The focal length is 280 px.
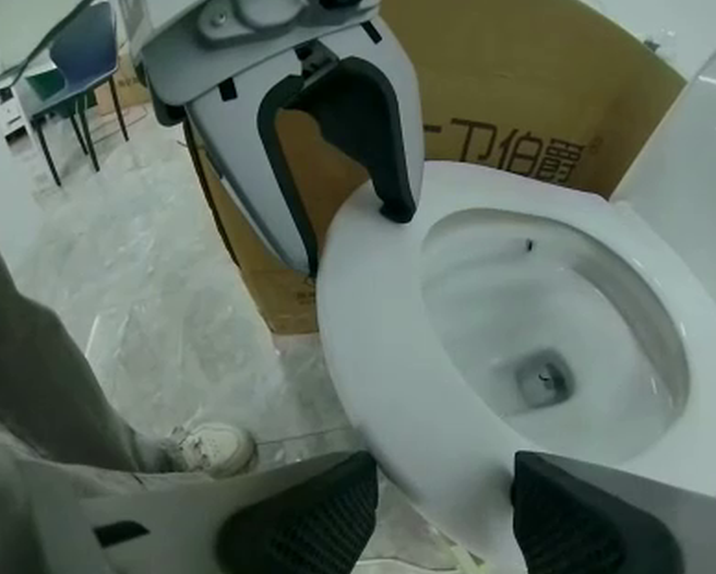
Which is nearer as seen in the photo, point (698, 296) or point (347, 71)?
point (347, 71)

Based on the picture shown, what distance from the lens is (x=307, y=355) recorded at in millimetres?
614

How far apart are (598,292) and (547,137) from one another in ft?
0.809

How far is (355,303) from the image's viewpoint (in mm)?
127

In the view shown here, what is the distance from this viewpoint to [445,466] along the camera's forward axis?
8.7 centimetres

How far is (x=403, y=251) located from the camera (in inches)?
5.54

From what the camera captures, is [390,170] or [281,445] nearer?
[390,170]

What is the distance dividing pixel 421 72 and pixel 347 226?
25.7 cm

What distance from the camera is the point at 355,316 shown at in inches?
4.87

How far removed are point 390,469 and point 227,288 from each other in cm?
73.6

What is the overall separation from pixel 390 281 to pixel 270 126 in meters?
0.084

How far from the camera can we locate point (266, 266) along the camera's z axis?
492 millimetres

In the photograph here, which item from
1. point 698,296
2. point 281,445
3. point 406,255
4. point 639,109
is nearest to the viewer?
point 406,255

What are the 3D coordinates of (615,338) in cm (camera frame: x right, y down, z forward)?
(34.2, 6.3, 26.8)

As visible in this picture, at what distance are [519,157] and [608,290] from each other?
9.35 inches

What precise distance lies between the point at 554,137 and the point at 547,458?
455 millimetres

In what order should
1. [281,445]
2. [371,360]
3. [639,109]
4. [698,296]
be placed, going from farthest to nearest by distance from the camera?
[281,445], [639,109], [698,296], [371,360]

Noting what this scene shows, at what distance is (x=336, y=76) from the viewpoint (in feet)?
0.423

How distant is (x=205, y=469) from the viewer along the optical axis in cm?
42.6

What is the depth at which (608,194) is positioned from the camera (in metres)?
0.393

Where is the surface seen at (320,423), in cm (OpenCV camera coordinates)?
(-8.5, 26.5, 52.7)

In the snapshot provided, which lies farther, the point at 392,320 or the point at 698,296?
the point at 698,296

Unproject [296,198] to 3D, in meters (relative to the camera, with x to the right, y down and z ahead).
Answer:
(-0.027, -0.038, 0.124)
